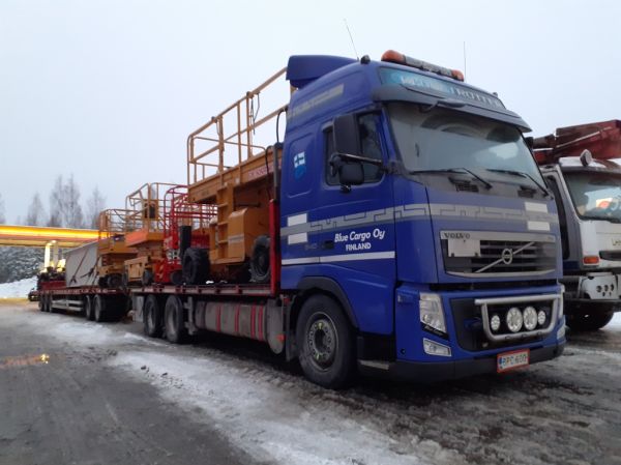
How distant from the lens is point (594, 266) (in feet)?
25.0

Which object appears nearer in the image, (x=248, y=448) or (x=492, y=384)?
(x=248, y=448)

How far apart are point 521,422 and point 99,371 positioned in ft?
18.2

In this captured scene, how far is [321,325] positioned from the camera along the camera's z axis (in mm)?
5320

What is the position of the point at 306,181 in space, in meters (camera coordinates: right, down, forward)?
(-0.04, -0.58, 5.66)

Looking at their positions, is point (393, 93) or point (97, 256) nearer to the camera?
point (393, 93)

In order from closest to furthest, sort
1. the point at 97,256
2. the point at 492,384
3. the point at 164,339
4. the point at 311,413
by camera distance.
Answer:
the point at 311,413 → the point at 492,384 → the point at 164,339 → the point at 97,256

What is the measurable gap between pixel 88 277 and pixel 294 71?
14586mm

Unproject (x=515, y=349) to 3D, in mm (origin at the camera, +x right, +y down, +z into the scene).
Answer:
(1893, 1077, 4574)

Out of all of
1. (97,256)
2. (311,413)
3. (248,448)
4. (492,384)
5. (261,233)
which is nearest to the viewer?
(248,448)

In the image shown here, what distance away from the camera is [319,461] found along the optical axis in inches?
138

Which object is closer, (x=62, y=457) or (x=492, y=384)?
(x=62, y=457)

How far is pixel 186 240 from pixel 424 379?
6.25 meters

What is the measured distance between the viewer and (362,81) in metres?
5.01

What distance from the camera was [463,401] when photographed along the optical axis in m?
4.86

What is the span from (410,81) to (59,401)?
5.08 meters

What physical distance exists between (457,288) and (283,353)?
4.00m

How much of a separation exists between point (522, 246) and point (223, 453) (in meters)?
3.24

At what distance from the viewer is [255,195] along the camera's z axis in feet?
26.0

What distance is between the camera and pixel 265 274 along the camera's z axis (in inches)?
263

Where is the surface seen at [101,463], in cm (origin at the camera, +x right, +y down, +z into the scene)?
(-154, 170, 366)

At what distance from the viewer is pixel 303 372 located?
604 centimetres

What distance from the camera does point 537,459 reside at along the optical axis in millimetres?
3459
